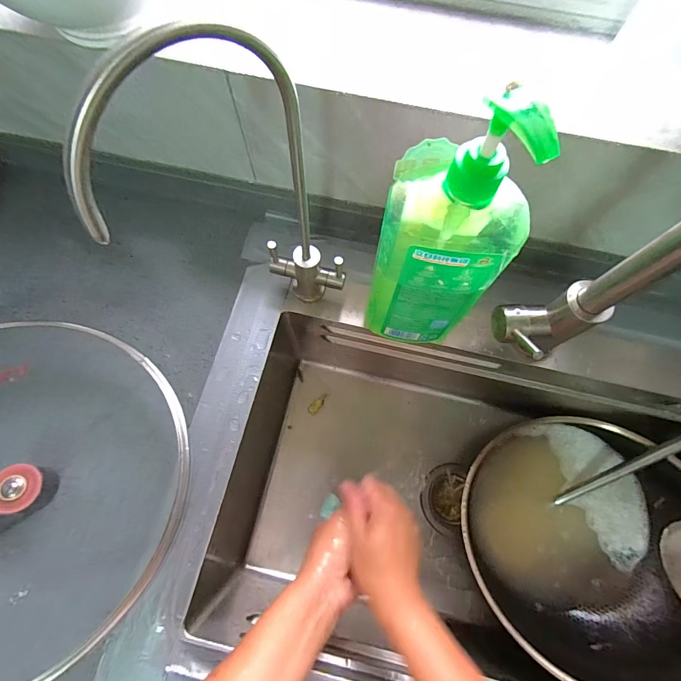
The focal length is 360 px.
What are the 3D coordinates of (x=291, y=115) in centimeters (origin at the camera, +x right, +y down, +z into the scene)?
(-3.2, -15.0, 24.2)

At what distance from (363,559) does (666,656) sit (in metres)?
0.41

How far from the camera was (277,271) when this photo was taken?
431mm

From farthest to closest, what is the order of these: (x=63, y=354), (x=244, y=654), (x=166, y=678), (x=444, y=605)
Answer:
(x=444, y=605), (x=63, y=354), (x=166, y=678), (x=244, y=654)

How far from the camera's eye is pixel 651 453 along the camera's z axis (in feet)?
1.70

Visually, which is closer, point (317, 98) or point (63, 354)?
point (317, 98)

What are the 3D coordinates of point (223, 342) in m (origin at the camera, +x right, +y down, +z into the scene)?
(-0.142, 0.003, 0.444)

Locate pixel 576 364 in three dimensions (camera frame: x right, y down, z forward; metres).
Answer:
(0.440, 0.044, 0.681)

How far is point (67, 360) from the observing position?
1.380 feet

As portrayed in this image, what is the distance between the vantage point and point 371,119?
1.169 ft

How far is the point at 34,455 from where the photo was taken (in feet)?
1.37

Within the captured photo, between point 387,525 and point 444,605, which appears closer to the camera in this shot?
point 387,525

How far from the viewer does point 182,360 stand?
0.43 m

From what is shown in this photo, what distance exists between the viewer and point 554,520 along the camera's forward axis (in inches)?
21.41

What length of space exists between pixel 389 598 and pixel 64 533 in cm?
33.2

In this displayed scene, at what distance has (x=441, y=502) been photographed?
2.023 ft

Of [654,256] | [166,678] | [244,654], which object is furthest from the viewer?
[166,678]

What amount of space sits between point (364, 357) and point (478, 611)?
1.713 feet

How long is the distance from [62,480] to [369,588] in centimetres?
34.1

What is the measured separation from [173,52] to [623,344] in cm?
73.5

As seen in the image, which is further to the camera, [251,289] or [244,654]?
[251,289]

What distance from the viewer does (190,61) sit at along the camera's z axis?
1.109 ft

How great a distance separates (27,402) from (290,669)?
0.40 m
